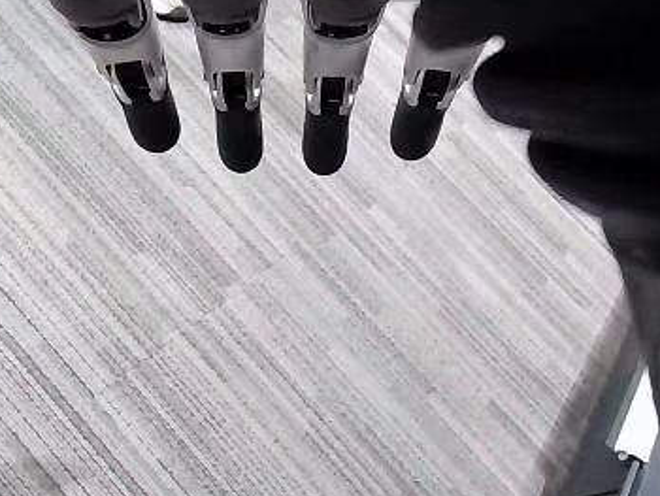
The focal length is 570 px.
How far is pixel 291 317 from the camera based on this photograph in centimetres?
67.7

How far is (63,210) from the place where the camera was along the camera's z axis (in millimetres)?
622

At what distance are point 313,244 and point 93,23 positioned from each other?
2.113 feet

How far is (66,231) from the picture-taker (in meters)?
0.612

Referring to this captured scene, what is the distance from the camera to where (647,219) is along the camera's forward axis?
0.226 ft

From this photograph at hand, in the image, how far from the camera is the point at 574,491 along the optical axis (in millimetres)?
651

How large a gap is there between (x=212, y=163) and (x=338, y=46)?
24.86 inches

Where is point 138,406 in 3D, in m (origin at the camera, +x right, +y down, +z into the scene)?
(-0.188, 0.156, 0.547)

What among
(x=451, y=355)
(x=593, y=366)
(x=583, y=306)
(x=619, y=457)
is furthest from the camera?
(x=583, y=306)

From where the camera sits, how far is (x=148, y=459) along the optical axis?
523 millimetres

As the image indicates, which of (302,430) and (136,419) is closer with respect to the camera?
(136,419)

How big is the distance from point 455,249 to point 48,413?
1.969 ft

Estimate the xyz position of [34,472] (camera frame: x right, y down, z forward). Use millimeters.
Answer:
(-256, 195, 475)

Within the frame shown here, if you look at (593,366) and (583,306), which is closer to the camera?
(593,366)

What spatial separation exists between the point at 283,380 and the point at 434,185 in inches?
17.81

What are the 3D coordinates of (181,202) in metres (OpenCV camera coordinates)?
(-0.179, -0.054, 0.695)

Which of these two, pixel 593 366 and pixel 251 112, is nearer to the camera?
pixel 251 112

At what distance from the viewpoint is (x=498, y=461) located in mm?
695

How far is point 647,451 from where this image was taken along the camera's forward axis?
1.924ft

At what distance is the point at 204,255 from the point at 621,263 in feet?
2.034

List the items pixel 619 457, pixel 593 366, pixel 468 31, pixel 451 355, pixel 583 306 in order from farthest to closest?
pixel 583 306 → pixel 593 366 → pixel 451 355 → pixel 619 457 → pixel 468 31

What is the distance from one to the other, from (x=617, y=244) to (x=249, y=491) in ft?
1.774

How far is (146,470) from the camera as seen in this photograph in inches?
20.32
